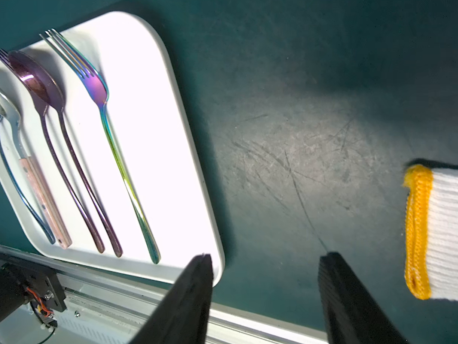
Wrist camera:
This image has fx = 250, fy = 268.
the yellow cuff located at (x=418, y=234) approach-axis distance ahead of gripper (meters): 0.044
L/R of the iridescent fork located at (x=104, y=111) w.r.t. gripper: left
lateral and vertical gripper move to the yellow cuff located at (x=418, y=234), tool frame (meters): right by 0.085 and down by 0.023
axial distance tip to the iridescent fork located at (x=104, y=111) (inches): 5.5
